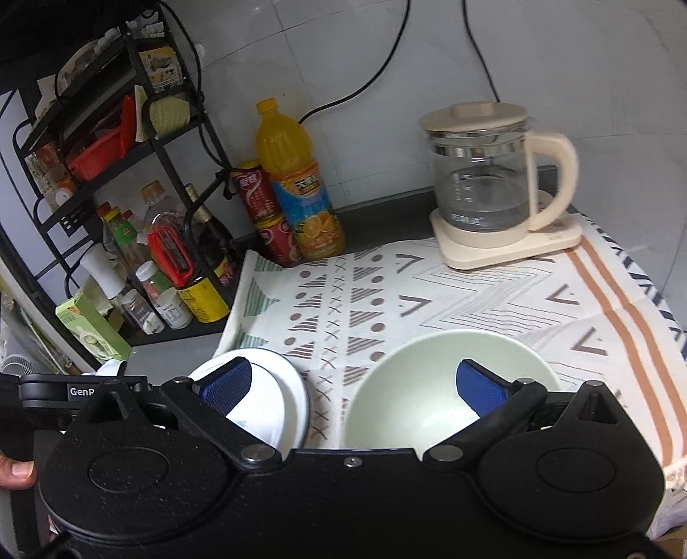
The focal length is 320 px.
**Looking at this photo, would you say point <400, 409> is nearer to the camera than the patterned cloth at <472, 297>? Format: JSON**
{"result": true}

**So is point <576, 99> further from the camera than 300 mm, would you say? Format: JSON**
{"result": true}

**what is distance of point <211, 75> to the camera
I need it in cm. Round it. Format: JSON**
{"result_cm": 41}

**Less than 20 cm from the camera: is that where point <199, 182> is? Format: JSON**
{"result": false}

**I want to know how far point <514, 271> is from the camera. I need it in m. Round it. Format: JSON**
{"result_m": 0.39}

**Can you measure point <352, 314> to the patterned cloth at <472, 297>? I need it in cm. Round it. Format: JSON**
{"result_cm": 16}

